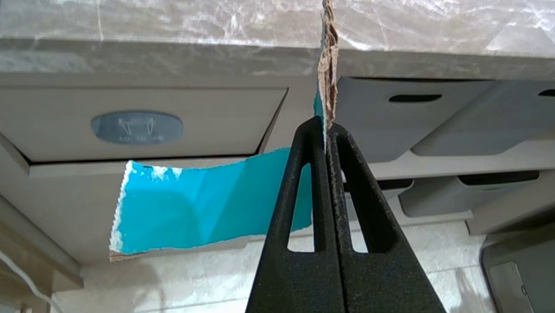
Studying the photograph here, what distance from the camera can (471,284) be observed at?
1186 mm

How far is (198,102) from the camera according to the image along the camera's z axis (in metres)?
0.430

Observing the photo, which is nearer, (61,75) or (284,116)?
(61,75)

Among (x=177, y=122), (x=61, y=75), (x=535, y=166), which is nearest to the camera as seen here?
(x=61, y=75)

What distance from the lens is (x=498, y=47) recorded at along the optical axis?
356 millimetres

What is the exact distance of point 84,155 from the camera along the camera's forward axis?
1.738ft

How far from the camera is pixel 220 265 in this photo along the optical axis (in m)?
1.080

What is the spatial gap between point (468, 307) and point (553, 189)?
431 millimetres

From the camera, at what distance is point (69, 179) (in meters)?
0.553

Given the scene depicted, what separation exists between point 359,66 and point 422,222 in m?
1.004

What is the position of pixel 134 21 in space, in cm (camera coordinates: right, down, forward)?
(-10.1, -9.5, 27.8)

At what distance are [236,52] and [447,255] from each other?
1.138m

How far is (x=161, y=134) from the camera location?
1.626 ft

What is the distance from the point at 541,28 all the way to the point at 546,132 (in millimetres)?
645

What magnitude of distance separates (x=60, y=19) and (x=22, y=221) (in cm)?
52.2

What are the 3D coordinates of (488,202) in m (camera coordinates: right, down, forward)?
(0.616, 0.134, 1.138)

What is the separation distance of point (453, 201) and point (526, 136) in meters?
0.348

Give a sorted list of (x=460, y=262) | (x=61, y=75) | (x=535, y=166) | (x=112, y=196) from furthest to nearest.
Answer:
(x=460, y=262)
(x=535, y=166)
(x=112, y=196)
(x=61, y=75)

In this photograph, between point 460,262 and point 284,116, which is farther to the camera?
point 460,262

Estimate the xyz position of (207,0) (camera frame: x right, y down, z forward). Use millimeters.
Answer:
(-54, -119, 302)

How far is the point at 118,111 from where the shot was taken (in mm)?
421

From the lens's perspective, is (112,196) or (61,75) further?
(112,196)

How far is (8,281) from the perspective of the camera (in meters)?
0.776
